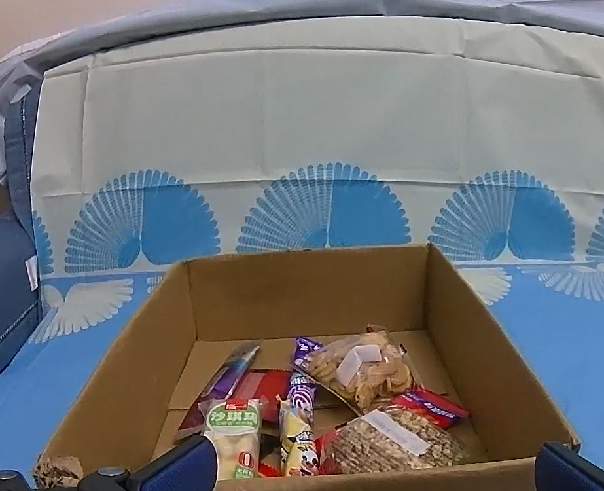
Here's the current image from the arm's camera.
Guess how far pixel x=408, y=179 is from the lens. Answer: 771 mm
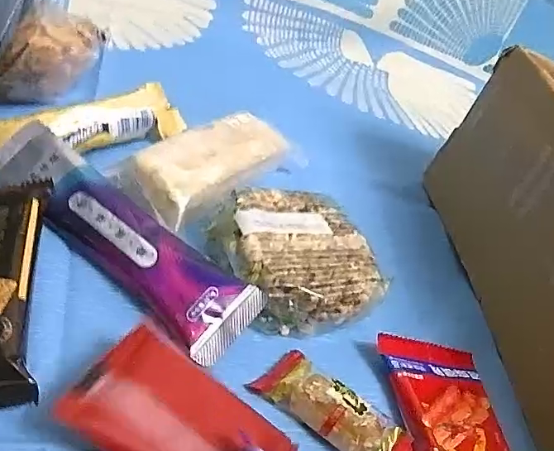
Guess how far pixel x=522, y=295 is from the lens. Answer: 335 mm
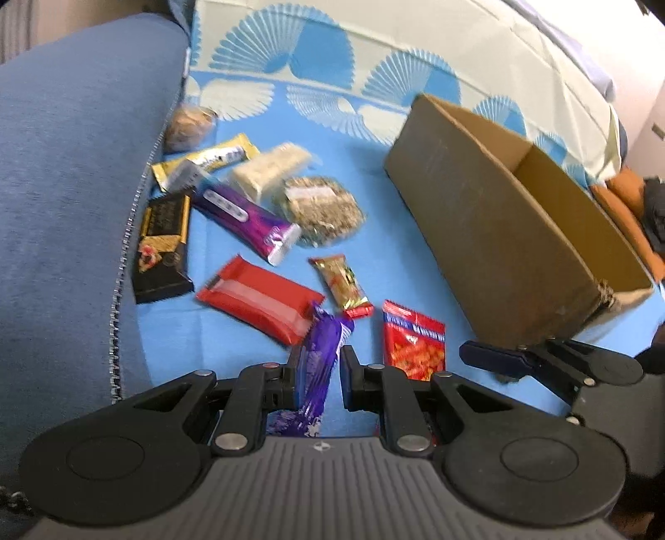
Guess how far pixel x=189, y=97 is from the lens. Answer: 433 mm
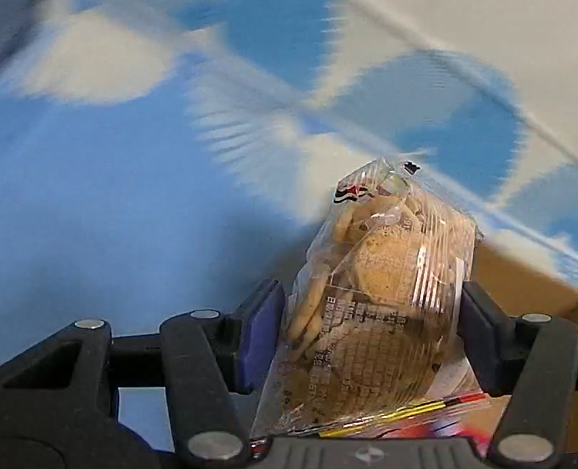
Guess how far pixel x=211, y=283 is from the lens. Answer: 434 mm
